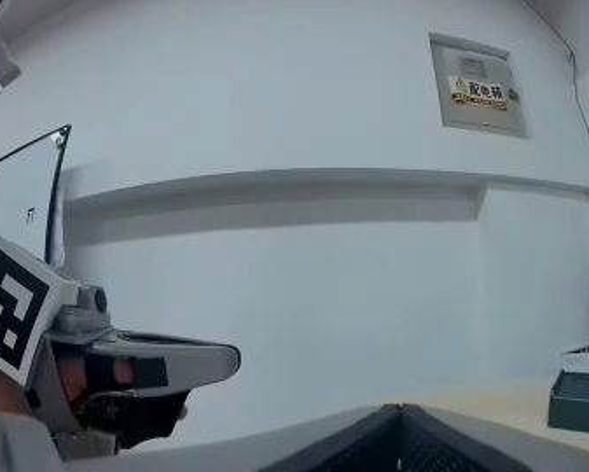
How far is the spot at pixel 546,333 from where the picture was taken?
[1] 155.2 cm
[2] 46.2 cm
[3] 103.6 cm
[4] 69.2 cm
[4] 69.2 cm
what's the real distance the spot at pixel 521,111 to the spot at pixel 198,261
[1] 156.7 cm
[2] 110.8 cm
[1] 156.7 cm
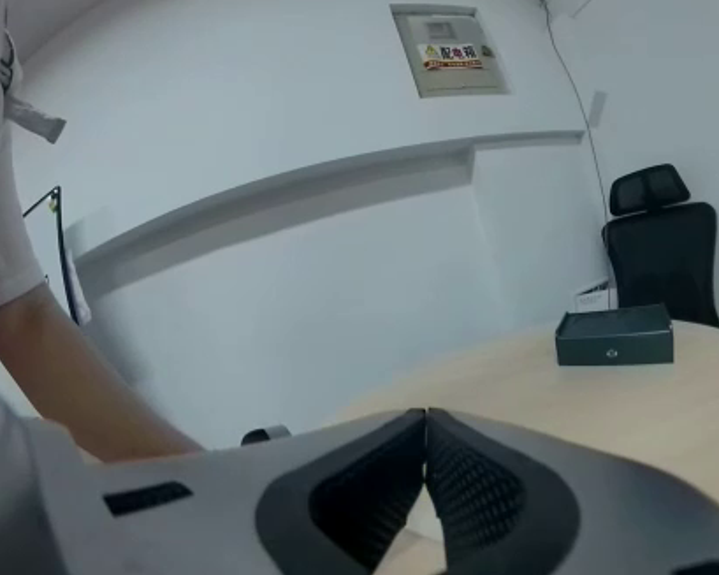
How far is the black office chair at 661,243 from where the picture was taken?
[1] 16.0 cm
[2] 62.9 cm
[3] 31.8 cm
[2] 62.9 cm
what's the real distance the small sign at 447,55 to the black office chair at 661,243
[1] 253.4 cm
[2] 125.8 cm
[2] 125.8 cm
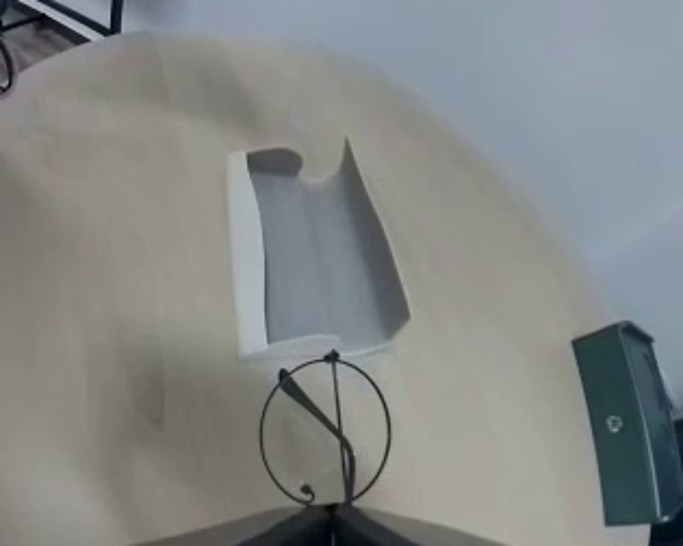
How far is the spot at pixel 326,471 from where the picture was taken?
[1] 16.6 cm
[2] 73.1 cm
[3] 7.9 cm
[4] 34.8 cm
[1] 16.6 cm
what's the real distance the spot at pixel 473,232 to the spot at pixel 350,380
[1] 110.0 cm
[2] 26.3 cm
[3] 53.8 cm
[2] 26.3 cm
